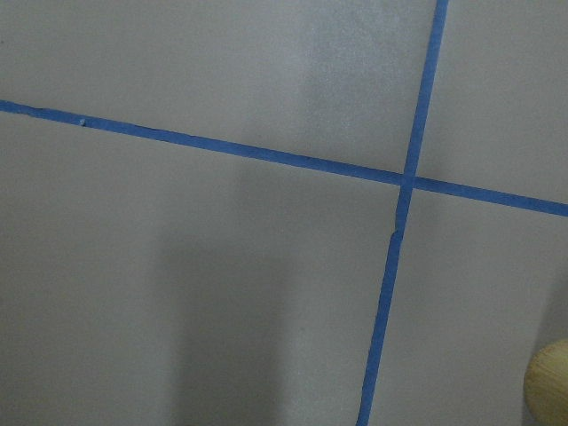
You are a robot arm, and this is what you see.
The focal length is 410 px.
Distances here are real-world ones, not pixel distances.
the spot at (544, 206) / the spot at (500, 298) distance	8.5 centimeters
Euclidean the spot at (431, 297)–the spot at (452, 280)	2.2 centimeters
range the spot at (224, 264) to the spot at (510, 130)	26.7 centimeters
